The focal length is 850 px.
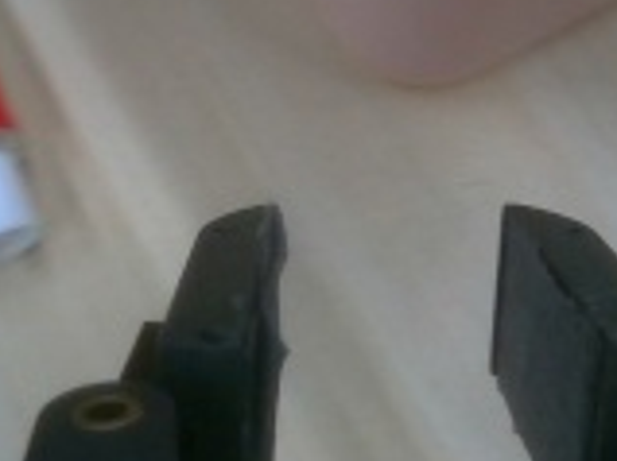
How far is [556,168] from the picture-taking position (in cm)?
16.9

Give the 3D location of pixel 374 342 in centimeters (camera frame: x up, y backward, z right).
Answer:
(-2.2, -16.2, 1.3)

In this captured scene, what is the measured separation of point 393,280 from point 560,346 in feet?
0.282

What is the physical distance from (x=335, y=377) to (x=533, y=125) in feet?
0.212

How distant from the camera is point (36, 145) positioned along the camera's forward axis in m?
0.173

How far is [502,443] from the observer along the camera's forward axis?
158 millimetres

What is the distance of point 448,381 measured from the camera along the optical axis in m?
0.160

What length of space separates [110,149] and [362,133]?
5.2 centimetres

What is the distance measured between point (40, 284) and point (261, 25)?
7.0cm

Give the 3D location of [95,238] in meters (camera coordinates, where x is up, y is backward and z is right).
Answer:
(-0.002, -0.168, -0.042)

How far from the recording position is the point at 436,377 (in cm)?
16.1

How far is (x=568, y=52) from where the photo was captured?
0.572ft

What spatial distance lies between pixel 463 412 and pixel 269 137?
6.6 cm

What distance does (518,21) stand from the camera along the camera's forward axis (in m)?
0.160

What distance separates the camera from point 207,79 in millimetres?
175

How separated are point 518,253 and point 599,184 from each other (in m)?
0.083

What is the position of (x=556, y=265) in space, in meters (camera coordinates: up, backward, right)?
(-0.003, -0.084, 0.025)

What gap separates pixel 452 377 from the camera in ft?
0.526
